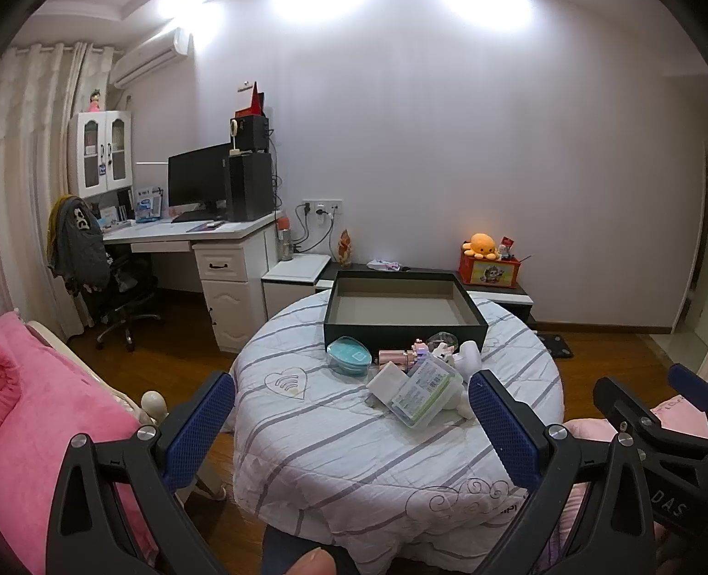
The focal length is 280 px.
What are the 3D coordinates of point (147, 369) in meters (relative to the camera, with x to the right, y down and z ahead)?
(-1.231, 0.485, 1.300)

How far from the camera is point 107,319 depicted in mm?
1539

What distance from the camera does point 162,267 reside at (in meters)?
2.04

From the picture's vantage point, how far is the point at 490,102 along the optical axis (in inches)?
49.32

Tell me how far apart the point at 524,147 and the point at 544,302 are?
1.07 metres

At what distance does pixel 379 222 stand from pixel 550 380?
140.0cm

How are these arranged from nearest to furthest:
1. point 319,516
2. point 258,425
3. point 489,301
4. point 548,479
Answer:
point 548,479 < point 319,516 < point 258,425 < point 489,301

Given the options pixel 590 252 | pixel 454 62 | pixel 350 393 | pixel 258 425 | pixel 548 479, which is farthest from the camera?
pixel 590 252

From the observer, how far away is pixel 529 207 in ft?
4.79

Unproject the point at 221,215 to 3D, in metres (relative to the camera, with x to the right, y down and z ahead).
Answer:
(-0.783, -0.426, 1.501)

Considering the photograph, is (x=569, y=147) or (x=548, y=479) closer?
(x=548, y=479)

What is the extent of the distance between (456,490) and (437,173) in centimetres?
157.4

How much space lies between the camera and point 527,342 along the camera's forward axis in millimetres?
476

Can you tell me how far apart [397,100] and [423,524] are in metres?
1.75

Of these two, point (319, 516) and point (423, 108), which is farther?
point (423, 108)

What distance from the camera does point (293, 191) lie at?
164.5 centimetres

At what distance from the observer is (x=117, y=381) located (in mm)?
1158

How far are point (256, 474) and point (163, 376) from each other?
138.0cm

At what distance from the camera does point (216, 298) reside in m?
1.39

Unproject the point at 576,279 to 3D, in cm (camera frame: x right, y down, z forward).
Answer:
(159.8, -6.6, 156.0)

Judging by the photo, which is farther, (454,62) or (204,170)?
(204,170)

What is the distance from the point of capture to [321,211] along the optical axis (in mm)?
1652

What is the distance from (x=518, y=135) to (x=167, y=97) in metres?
2.48
